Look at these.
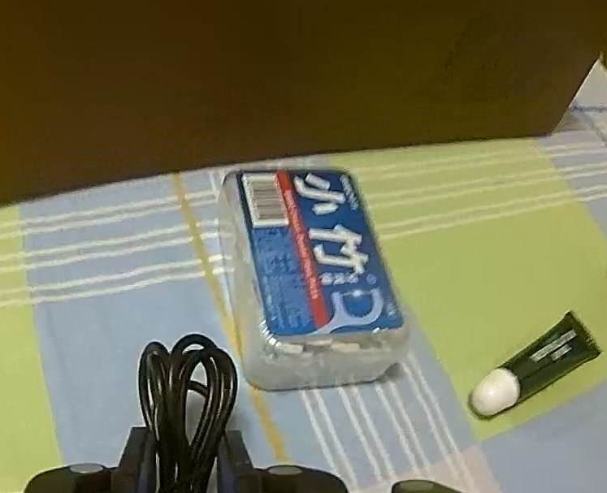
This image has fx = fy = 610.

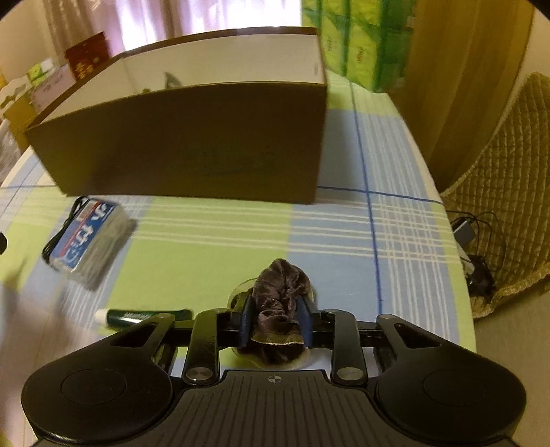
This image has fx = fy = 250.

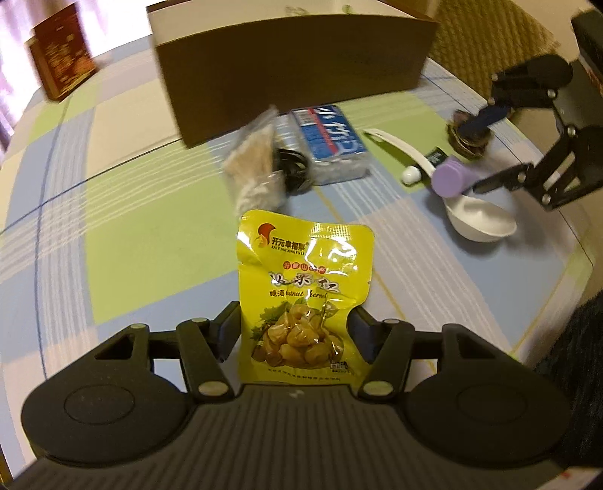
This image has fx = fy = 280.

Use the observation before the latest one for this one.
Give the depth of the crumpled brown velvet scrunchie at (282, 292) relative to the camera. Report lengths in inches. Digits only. 5.1
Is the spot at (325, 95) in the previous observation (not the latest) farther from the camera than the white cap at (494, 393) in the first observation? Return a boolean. False
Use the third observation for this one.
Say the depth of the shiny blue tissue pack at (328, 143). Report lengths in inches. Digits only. 9.0
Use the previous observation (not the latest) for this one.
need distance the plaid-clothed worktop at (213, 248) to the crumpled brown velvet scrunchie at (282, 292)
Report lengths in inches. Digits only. 4.1
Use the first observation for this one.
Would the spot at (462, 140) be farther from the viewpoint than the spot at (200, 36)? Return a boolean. True
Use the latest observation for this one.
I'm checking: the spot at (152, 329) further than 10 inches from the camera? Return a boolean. False
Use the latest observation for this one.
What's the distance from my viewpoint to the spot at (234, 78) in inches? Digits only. 8.9
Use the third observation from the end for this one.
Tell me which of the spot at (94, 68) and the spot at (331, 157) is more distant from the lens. spot at (331, 157)
